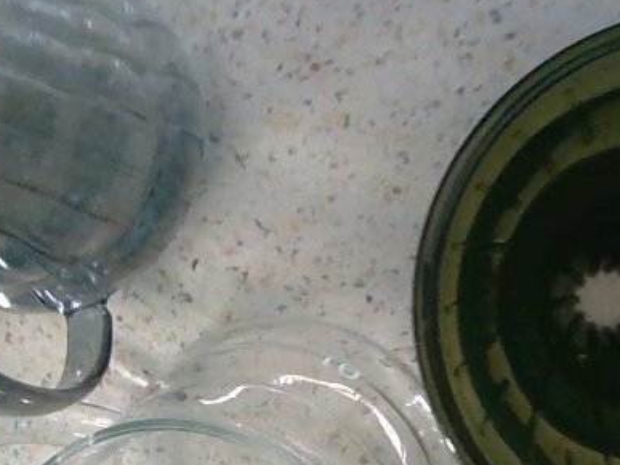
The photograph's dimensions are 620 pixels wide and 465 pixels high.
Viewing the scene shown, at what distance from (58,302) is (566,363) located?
14.9cm

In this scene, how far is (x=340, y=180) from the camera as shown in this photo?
0.673 ft

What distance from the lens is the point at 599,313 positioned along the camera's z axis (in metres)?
0.180

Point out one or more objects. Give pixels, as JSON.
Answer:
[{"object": "clear glass cup", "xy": [301, 452]}]

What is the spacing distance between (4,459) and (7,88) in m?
0.144

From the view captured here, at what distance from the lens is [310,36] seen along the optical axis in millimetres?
212

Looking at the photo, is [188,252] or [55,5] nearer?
[55,5]

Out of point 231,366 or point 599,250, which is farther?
point 231,366

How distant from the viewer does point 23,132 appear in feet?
0.490

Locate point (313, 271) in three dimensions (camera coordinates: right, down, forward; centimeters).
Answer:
(0.1, 1.3, 20.4)

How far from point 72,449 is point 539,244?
16.1 cm

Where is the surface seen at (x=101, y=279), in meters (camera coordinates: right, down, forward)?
(-0.063, 0.015, 0.197)

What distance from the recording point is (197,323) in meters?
0.212

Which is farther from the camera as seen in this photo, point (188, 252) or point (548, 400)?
point (188, 252)

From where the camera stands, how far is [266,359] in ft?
0.672

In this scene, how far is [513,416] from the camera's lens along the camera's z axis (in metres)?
0.123

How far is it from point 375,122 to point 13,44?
104 millimetres

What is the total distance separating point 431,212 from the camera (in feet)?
0.382
